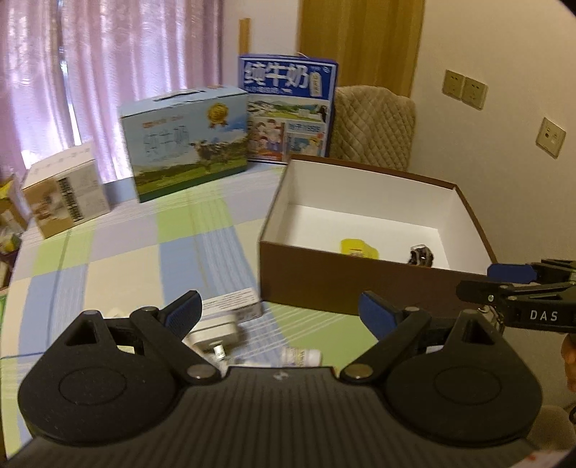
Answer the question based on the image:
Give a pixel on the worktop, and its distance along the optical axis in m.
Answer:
(118, 252), 0.428 m

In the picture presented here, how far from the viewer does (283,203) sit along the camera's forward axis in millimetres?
480

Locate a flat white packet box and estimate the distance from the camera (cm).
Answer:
(234, 304), 33.4 cm

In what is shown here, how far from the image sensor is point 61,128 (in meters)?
0.977

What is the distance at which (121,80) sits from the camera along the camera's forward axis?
1.052m

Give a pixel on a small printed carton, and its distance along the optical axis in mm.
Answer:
(65,199), 418 mm

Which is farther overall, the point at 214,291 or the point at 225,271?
the point at 225,271

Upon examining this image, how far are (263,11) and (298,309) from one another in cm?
89.1

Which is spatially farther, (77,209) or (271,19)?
(271,19)

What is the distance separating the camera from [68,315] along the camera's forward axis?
0.315 metres

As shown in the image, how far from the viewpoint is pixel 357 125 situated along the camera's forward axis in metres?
0.766

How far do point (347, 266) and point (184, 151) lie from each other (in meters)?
0.415

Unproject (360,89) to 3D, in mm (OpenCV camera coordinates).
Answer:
(241, -424, 718)

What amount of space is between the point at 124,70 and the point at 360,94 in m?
1.161

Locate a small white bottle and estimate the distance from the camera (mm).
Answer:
(300, 356), 294 mm

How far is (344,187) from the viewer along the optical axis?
50.8 cm

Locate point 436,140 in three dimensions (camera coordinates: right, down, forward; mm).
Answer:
(567, -323, 828)

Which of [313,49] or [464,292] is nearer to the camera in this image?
[464,292]

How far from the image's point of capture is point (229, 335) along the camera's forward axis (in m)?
0.287

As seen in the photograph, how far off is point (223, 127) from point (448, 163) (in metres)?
0.772

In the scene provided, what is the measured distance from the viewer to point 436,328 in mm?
80
